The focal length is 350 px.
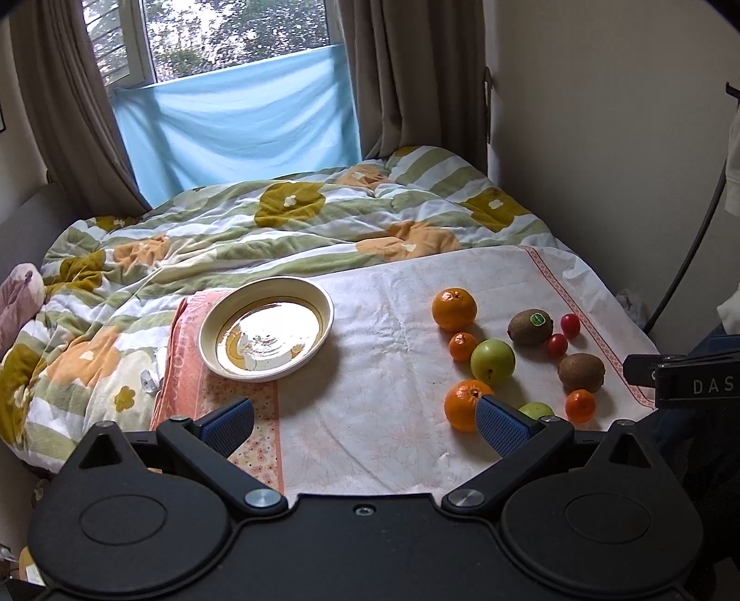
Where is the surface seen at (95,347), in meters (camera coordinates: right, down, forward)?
(-0.757, 0.075, 0.746)

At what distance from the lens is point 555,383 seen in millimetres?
383

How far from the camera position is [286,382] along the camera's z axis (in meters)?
0.423

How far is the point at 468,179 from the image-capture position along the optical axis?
1.147 metres

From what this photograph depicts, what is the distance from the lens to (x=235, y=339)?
1.561 ft

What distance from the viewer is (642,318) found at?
0.763 metres

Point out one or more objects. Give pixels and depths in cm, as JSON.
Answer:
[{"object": "wall", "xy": [601, 139], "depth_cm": 76.1}, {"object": "blue sheet", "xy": [236, 130], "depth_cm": 137.7}]

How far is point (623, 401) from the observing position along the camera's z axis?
1.130 feet

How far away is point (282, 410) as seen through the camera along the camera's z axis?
393 millimetres

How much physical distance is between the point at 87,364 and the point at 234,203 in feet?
2.573

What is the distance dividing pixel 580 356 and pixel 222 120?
5.476 feet

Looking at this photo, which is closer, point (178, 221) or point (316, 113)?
point (178, 221)

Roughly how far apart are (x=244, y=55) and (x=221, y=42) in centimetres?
14.0

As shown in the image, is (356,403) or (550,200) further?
(550,200)

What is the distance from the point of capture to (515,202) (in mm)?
1012

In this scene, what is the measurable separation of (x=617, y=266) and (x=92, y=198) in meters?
2.178

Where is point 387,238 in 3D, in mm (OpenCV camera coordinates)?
(63, -231, 955)

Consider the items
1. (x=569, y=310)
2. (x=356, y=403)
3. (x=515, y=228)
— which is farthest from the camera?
(x=515, y=228)
